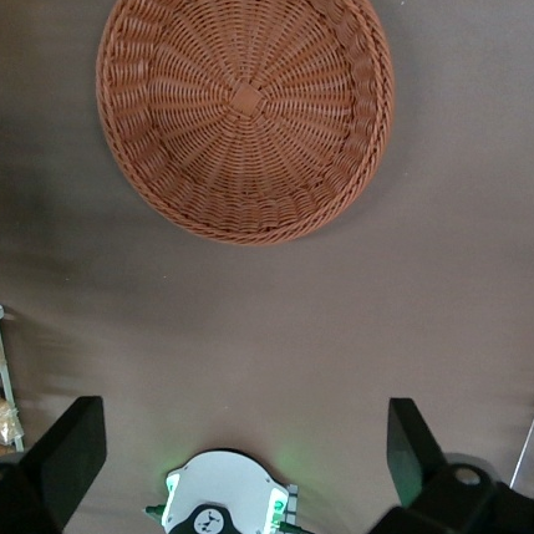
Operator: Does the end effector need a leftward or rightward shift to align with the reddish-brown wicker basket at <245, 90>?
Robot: left
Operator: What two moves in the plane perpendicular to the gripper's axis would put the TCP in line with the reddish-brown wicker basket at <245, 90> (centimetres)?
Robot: left: 2.7 centimetres and up: 16.0 centimetres
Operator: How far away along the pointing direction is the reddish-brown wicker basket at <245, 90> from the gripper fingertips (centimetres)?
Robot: 36.7 centimetres
